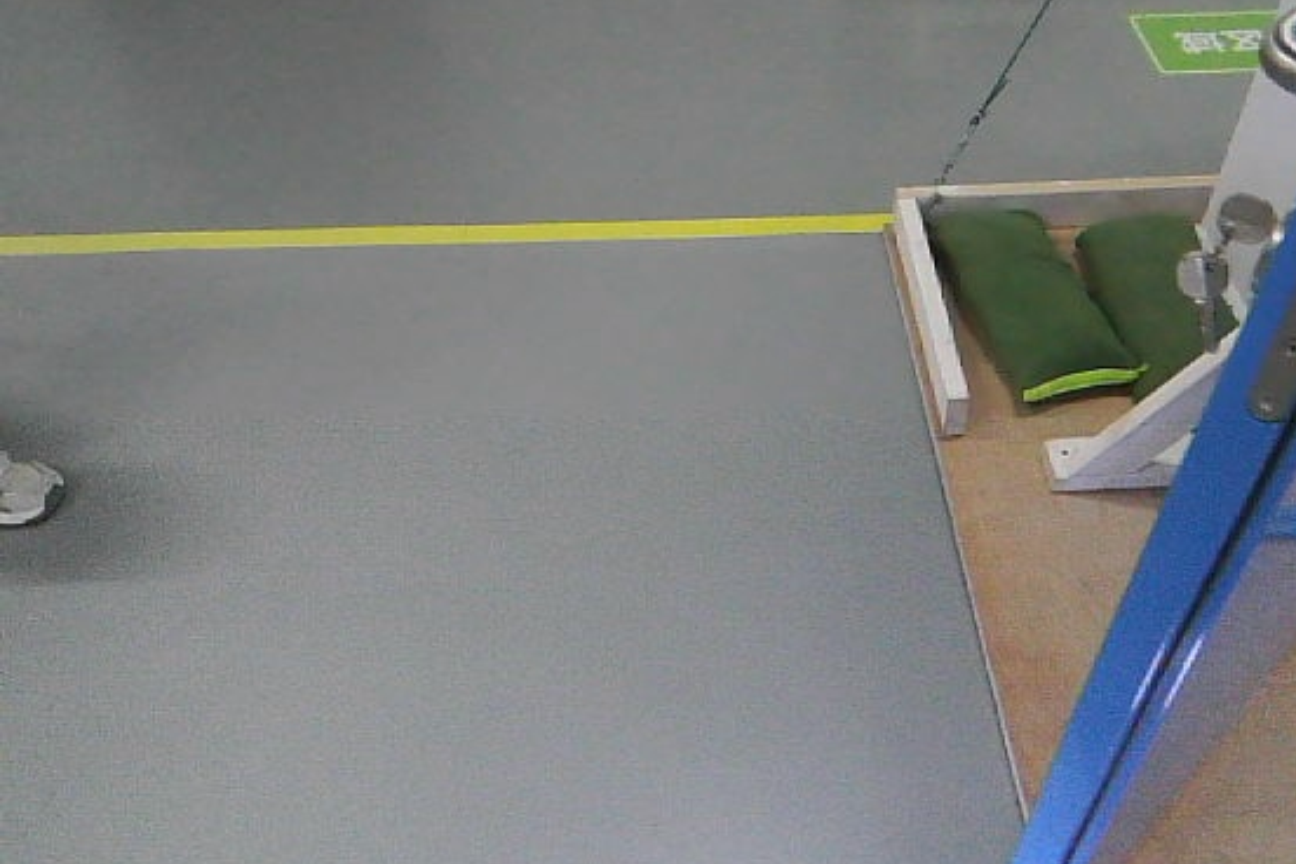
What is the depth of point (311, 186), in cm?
233.9
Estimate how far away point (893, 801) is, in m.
1.400
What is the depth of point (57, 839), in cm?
137.5
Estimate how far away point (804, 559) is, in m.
1.644
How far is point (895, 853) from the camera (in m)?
1.357
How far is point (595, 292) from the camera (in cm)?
202.2
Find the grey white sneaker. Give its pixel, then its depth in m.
(31, 491), 1.668 m
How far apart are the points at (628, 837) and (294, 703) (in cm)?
48.9
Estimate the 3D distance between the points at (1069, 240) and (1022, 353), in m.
0.414
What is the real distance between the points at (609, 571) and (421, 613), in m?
0.262
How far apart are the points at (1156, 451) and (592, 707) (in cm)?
86.9
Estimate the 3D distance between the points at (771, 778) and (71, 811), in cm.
83.7
